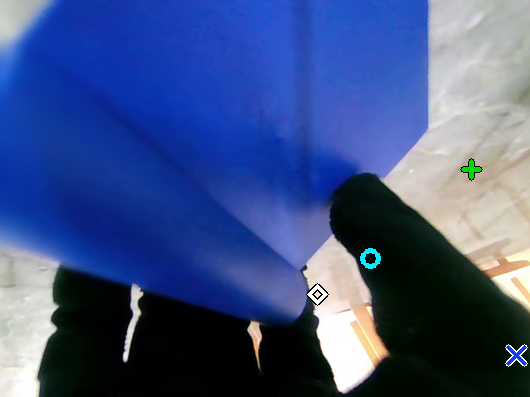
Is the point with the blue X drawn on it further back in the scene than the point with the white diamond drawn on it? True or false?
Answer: false
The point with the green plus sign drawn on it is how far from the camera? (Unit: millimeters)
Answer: 172
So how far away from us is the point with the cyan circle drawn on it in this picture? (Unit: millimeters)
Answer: 71
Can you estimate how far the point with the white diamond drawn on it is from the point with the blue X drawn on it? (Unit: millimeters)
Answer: 251
